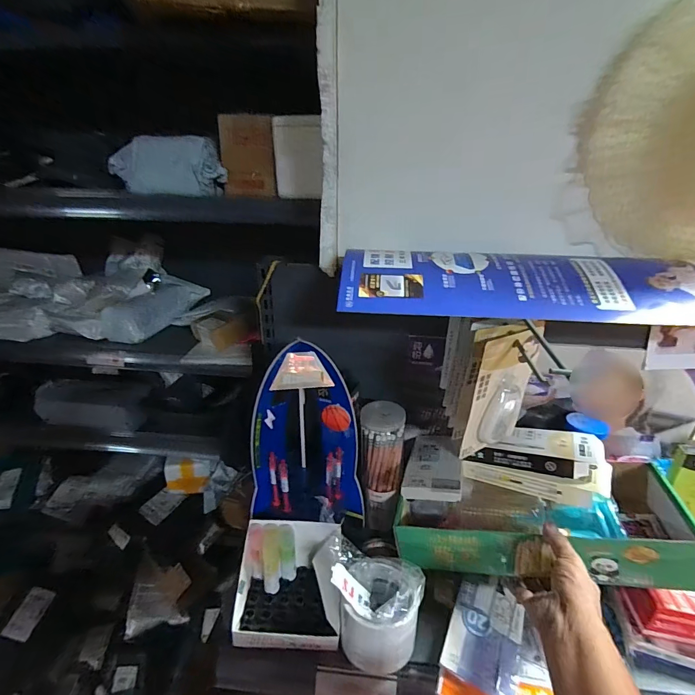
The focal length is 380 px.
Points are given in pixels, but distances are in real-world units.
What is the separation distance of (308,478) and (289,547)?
12.5 centimetres

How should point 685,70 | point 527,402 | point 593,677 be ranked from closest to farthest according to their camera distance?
point 593,677, point 685,70, point 527,402

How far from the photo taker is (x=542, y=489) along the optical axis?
51.9 centimetres

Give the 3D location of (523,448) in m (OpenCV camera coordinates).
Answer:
(0.243, 0.139, 0.530)

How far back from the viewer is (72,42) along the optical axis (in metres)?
0.737

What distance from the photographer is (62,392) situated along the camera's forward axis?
108.9 cm

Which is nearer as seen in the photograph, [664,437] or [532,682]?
[532,682]

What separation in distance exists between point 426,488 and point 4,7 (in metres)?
1.037

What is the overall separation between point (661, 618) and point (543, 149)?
58.9 cm

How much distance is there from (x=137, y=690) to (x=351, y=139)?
161.8cm

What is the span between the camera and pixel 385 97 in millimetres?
489

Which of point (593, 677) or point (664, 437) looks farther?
point (664, 437)

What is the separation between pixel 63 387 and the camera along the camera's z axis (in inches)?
42.83

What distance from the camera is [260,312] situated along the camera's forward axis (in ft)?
2.045

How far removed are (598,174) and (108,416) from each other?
54.83 inches

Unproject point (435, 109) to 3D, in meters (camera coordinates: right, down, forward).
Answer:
(0.115, -0.308, 0.497)

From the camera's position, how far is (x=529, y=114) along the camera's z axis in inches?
19.12

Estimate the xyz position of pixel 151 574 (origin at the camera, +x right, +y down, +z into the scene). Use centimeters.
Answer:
(-66.8, 77.4, 130.9)

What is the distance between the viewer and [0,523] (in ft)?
4.338

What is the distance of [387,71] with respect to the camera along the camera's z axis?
18.55 inches

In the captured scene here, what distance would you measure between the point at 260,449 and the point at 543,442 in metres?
0.400

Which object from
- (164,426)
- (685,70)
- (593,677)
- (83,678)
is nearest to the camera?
(593,677)

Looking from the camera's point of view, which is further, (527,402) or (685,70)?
(527,402)
